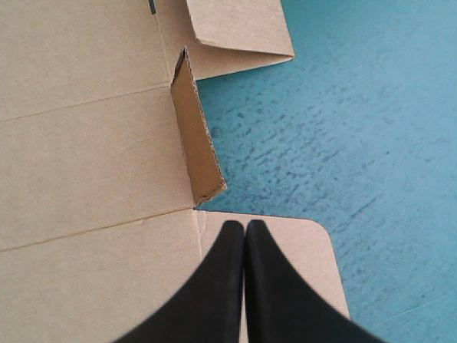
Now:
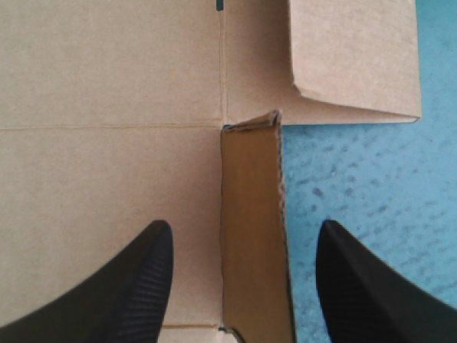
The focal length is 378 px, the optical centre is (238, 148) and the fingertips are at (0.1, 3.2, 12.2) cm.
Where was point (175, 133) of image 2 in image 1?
[140, 95]
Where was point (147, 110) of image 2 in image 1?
[119, 85]
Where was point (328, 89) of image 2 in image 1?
[220, 40]
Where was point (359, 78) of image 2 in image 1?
[239, 33]
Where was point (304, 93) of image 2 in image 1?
[204, 42]
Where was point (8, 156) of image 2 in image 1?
[34, 131]
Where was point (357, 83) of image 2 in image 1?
[239, 36]
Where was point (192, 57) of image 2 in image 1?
[141, 46]
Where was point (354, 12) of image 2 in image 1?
out of view
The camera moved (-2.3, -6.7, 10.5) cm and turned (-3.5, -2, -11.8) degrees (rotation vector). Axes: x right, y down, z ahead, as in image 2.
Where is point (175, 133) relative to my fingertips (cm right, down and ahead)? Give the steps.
In image 1: (140, 95)
Lens distortion: small
Without the rotation = (140, 95) rotated by (3.5, 2, 11.8) degrees = (168, 54)
Disparity in y = 54 − 133 = -79 px
Pixels from centre = 54 − 148 = -94 px
Depth = (focal length × move down − pixels from centre × move ahead) / disparity = (378 × (-6.7) − (-94) × 10.5) / (-79) = (-2532.6 − (-987)) / (-79) = -1545.6 / (-79) = 19.6 cm
Right of the camera = (x − centre x) × depth / focal length = (175 − 238) × 19.6 / 378 = -3.3 cm
Down from the camera = (y − centre y) × depth / focal length = (133 − 148) × 19.6 / 378 = -0.8 cm
From the fingertips = (right, down, depth) − fingertips = (-3.3, -0.8, 19.6) − (0.1, 3.2, 12.2) = (-3.4, -4.0, 7.4) cm
Between the fingers? no
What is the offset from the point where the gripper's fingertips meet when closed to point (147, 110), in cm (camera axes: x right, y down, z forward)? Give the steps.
In image 1: (119, 85)
Lens distortion: small
Without the rotation = (119, 85) rotated by (3.5, 2, 11.8) degrees = (149, 40)
Disparity in y = 40 − 110 = -70 px
Pixels from centre = 40 − 148 = -108 px
Depth = (focal length × move down − pixels from centre × move ahead) / disparity = (378 × (-6.7) − (-108) × 10.5) / (-70) = (-2532.6 − (-1134)) / (-70) = -1398.6 / (-70) = 20.0 cm
Right of the camera = (x − centre x) × depth / focal length = (147 − 238) × 20.0 / 378 = -4.8 cm
Down from the camera = (y − centre y) × depth / focal length = (110 − 148) × 20.0 / 378 = -2.0 cm
From the fingertips = (right, down, depth) − fingertips = (-4.8, -2.0, 20.0) − (0.1, 3.2, 12.2) = (-4.9, -5.2, 7.8) cm
Between the fingers? no
